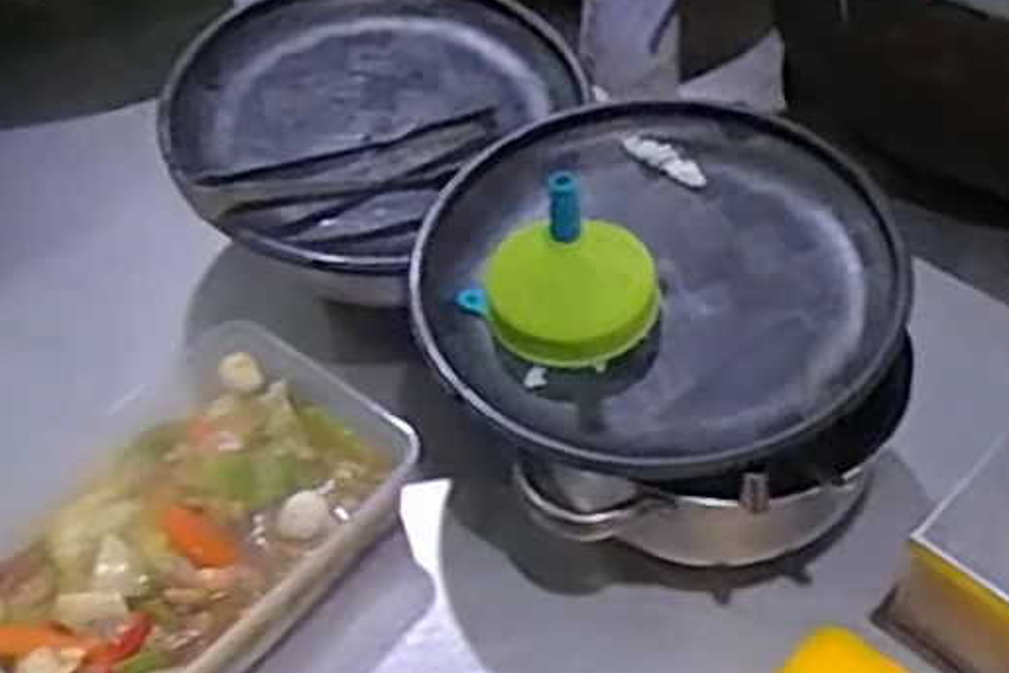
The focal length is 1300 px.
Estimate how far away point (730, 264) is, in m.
0.652
